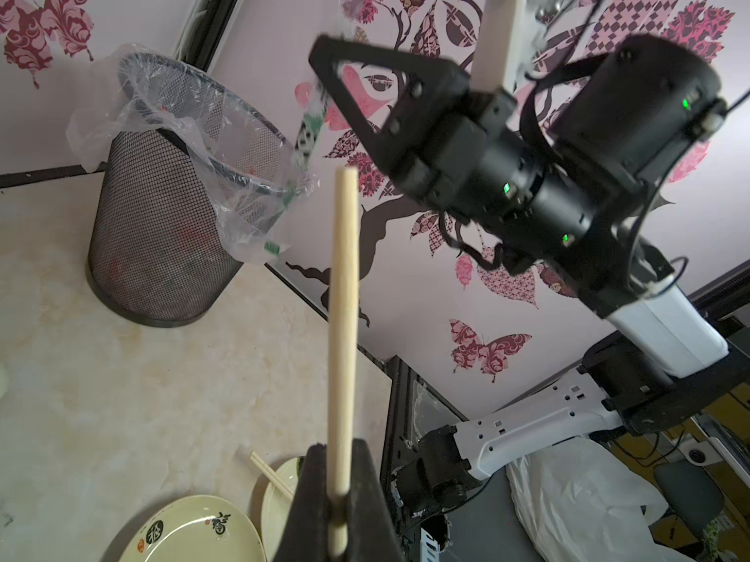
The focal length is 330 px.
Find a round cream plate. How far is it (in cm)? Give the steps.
Position in the image: (196, 543)
Edges: (132, 538), (259, 538)
Apparent span = 259 - 132 = 127 px
Actual span: about 12.8 cm
Distance = focal length * actual span / apparent span = 330 * 12.8 / 127 = 33.3 cm
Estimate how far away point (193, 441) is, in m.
0.404
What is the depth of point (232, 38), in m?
0.659
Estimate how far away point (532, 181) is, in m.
0.206
